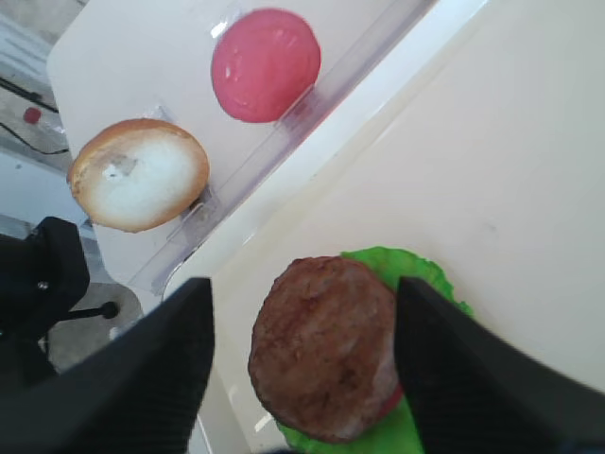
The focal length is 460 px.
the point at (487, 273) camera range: 24.7 centimeters
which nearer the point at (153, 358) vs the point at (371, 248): The point at (153, 358)
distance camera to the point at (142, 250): 40.5 centimeters
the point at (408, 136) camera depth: 29.6 centimeters
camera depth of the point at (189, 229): 37.6 centimeters
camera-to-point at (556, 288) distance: 22.8 centimeters
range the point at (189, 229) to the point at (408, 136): 19.0 centimeters
